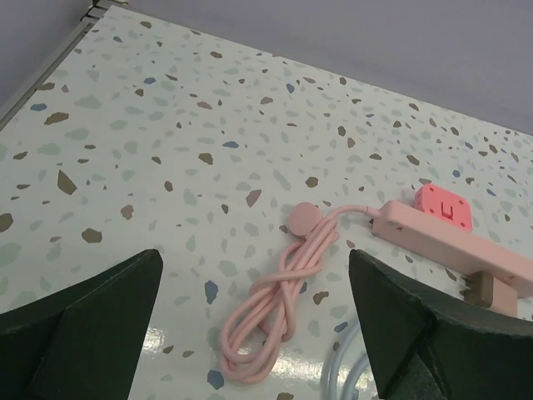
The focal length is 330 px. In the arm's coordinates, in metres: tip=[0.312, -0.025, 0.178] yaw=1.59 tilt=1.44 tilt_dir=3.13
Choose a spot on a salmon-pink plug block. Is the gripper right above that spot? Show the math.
Salmon-pink plug block: at (434, 200)
Where the gripper would land: (220, 331)
Error right in the picture ≈ 0.239 m
Error up in the picture ≈ 0.153 m
Picture right, in the arm's axes = (cos(yaw), sin(yaw)) = (cos(1.59), sin(1.59)) = (-0.019, 1.000)
Picture up, in the arm's axes = (-sin(yaw), cos(yaw)) = (-1.000, -0.019)
Move = error right × picture right + error up × picture up = 0.239 × (-0.019, 1.000) + 0.153 × (-1.000, -0.019) = (-0.158, 0.236) m
Target = tip + move = (0.312, -0.025) + (-0.158, 0.236) = (0.154, 0.211) m
Length of the move = √((-0.158)² + 0.236²) = 0.284 m
Lined up (within 0.02 m)? 0.284 ≥ 0.02, so no
